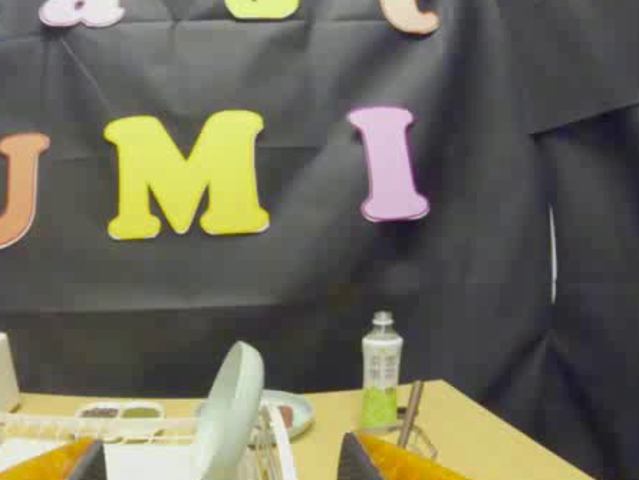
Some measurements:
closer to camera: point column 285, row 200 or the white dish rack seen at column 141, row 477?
the white dish rack seen at column 141, row 477

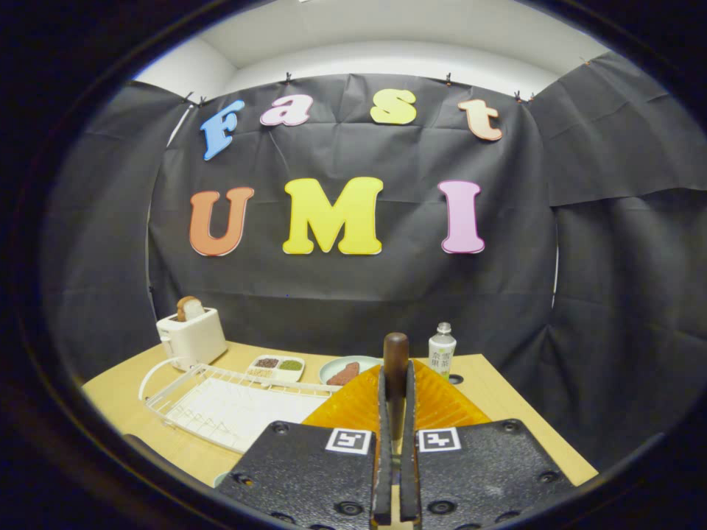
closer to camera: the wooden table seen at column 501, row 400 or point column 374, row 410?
point column 374, row 410

